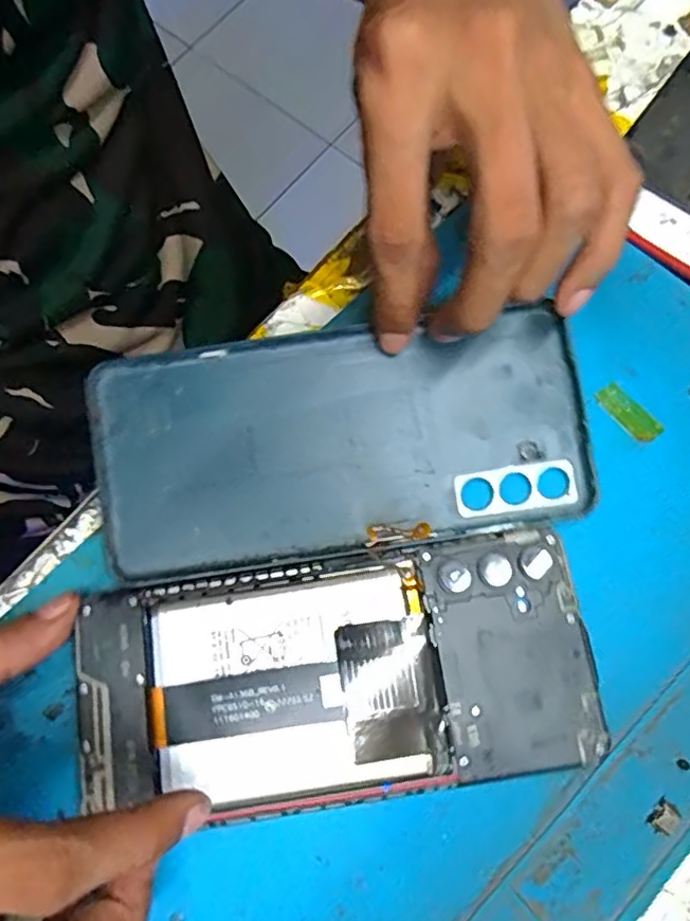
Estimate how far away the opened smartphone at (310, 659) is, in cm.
19.2
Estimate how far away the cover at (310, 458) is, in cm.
20.9
